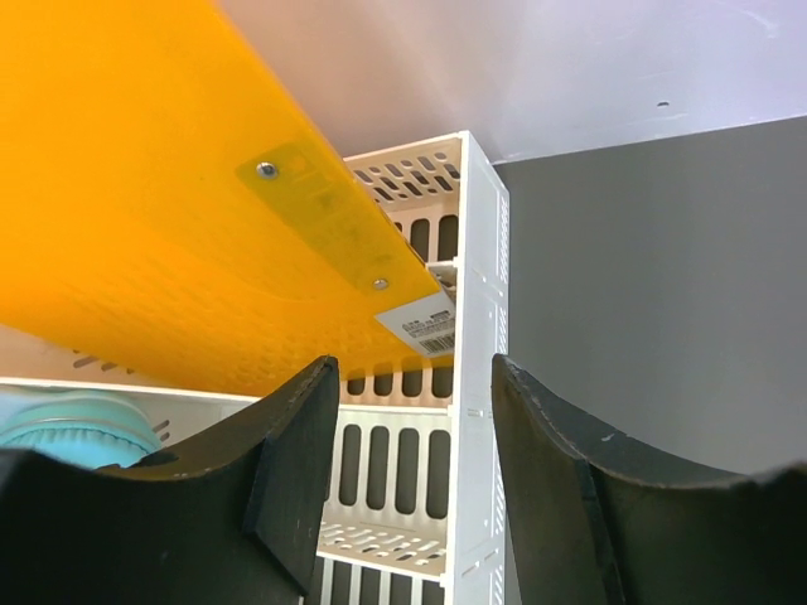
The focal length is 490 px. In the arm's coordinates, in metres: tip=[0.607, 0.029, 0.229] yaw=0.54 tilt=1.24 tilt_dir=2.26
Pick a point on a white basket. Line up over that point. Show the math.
White basket: at (412, 519)
Spot straight below the gripper: (542, 422)
Gap right in the picture: about -0.092 m
Gap up in the picture: about -0.060 m
Picture right, in the arm's axes = (cos(yaw), sin(yaw)) = (cos(0.54), sin(0.54)) = (0.858, 0.514)
Picture up, in the arm's axes = (-sin(yaw), cos(yaw)) = (-0.514, 0.858)
Move = gap right * picture right + gap up * picture up = -0.092 * (0.858, 0.514) + (-0.060) * (-0.514, 0.858) = (-0.048, -0.099) m
New position = tip + move = (0.607, 0.029) + (-0.048, -0.099) = (0.559, -0.070) m
Length of the move = sqrt((-0.048)^2 + (-0.099)^2) = 0.110 m
Already lined up (within 0.02 m)? 0.110 >= 0.02, so no
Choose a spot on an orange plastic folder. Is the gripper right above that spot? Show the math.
Orange plastic folder: at (270, 293)
Spot straight below the gripper: (542, 422)
Gap right in the picture: about -0.117 m
Gap up in the picture: about 0.064 m
Picture right, in the arm's axes = (cos(yaw), sin(yaw)) = (cos(0.54), sin(0.54)) = (0.858, 0.514)
Picture up, in the arm's axes = (-sin(yaw), cos(yaw)) = (-0.514, 0.858)
Move = gap right * picture right + gap up * picture up = -0.117 * (0.858, 0.514) + 0.064 * (-0.514, 0.858) = (-0.133, -0.005) m
New position = tip + move = (0.607, 0.029) + (-0.133, -0.005) = (0.474, 0.024) m
Length of the move = sqrt((-0.133)^2 + (-0.005)^2) = 0.133 m
Lined up (within 0.02 m)? 0.133 >= 0.02, so no
